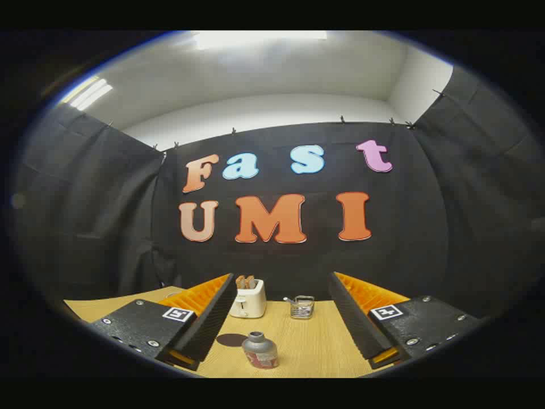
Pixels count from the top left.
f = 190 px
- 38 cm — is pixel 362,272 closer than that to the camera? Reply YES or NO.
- NO.
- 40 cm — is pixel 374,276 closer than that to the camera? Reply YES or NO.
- NO.
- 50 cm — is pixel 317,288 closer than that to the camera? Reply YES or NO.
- NO.
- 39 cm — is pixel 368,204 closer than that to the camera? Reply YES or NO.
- NO.
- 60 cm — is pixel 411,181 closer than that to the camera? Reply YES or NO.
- NO.
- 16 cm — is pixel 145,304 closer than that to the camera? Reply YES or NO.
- YES.
